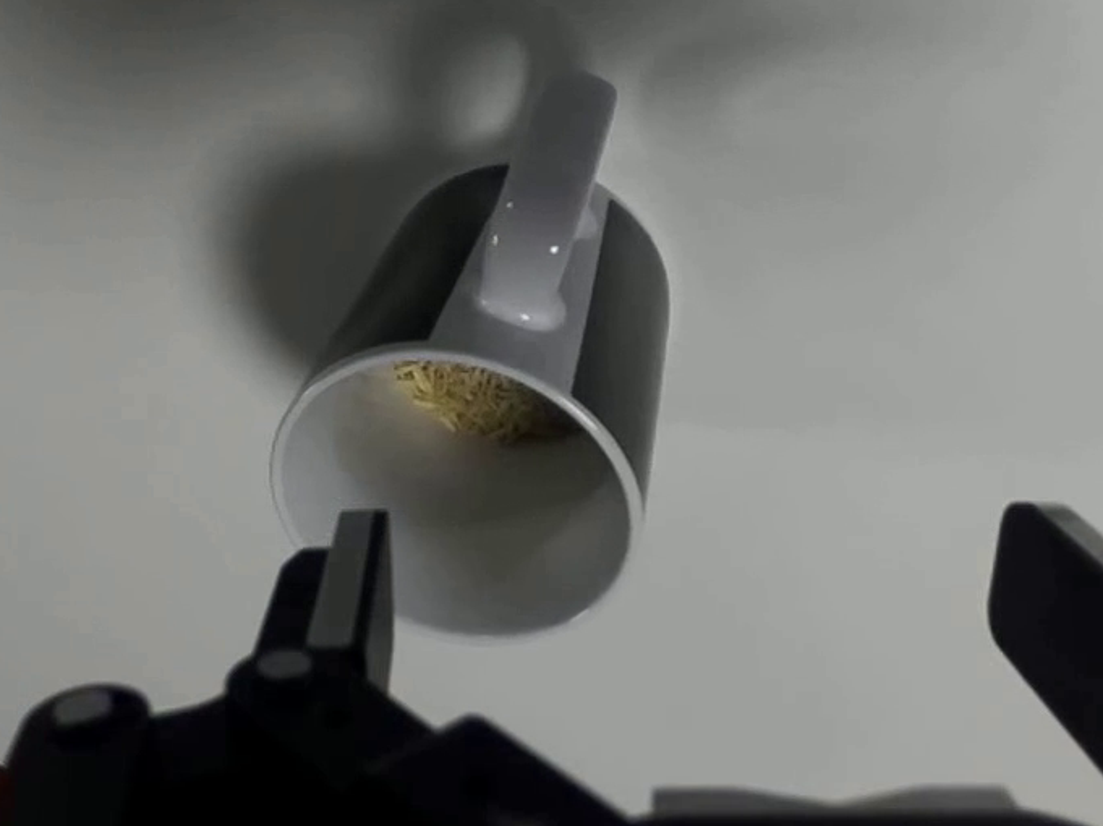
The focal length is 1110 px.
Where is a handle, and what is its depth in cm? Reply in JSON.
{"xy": [538, 225], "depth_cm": 22.6}
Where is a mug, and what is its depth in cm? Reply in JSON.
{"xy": [517, 290], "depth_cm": 23.5}
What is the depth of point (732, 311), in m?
0.324
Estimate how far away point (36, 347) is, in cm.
39.5
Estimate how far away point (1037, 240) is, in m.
0.292
